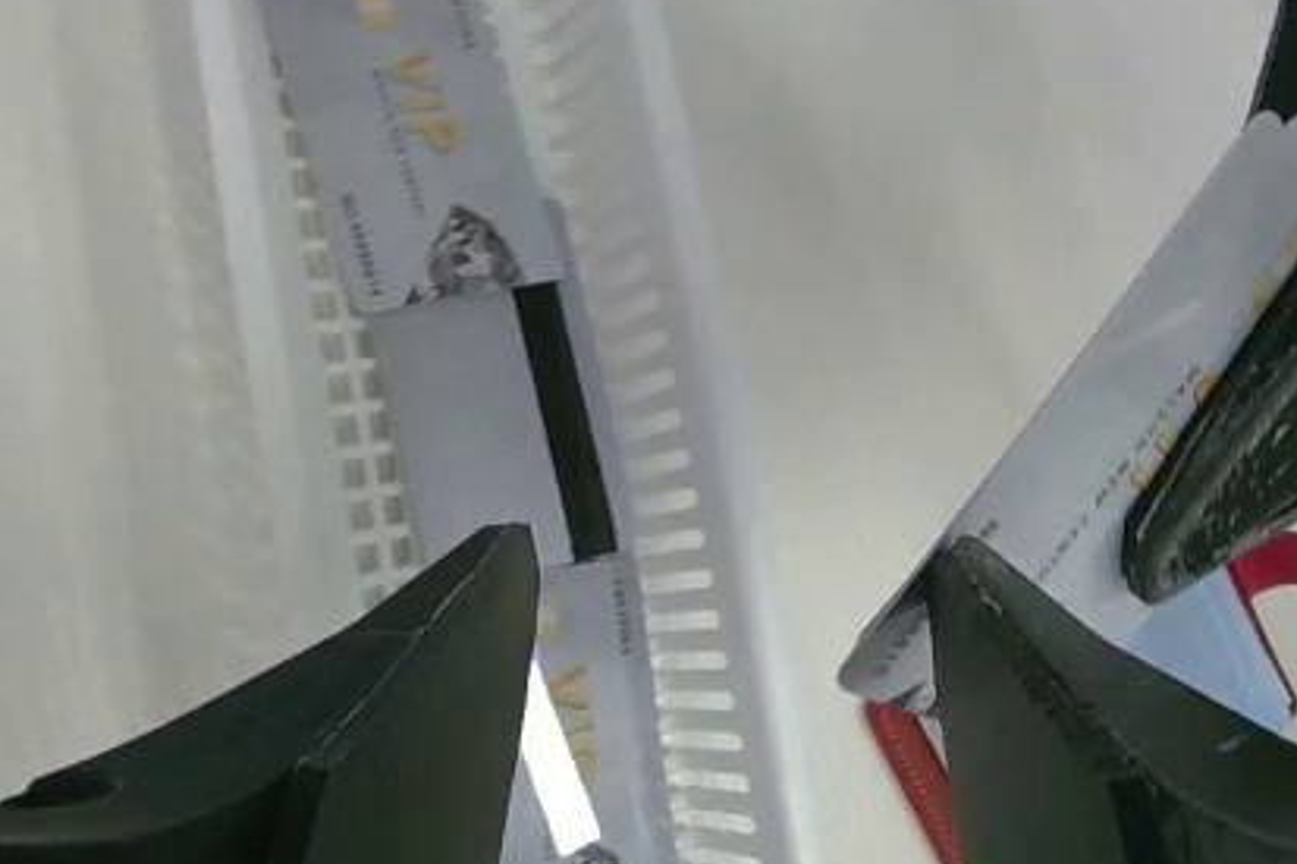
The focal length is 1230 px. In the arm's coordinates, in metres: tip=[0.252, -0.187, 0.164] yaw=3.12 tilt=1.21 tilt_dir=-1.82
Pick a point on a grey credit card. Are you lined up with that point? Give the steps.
Grey credit card: pixel (397, 92)
Spot straight below the gripper: (385, 652)
Error right in the picture ≈ -0.010 m
Error up in the picture ≈ 0.131 m
Picture right, in the arm's axes = (cos(yaw), sin(yaw)) = (cos(3.12), sin(3.12)) = (-1.000, 0.022)
Picture up, in the arm's axes = (-sin(yaw), cos(yaw)) = (-0.022, -1.000)
Move = error right × picture right + error up × picture up = -0.010 × (-1.000, 0.022) + 0.131 × (-0.022, -1.000) = (0.007, -0.131) m
New position = tip + move = (0.252, -0.187) + (0.007, -0.131) = (0.259, -0.318) m
Distance to move = √(0.007² + (-0.131)²) = 0.131 m
Lined up (within 0.02 m)? 0.131 ≥ 0.02, so no
